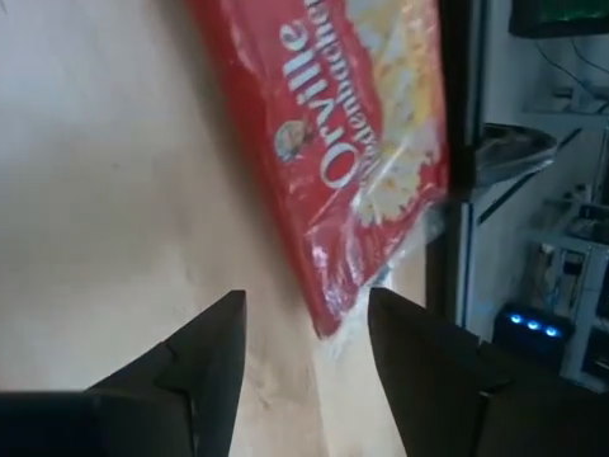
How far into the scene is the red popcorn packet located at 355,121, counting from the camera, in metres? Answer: 0.137
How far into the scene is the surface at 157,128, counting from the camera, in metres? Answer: 0.105
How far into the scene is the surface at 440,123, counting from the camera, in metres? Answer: 0.181
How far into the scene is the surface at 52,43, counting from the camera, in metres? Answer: 0.083
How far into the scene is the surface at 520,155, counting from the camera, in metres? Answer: 0.208
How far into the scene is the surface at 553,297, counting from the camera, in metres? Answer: 3.556
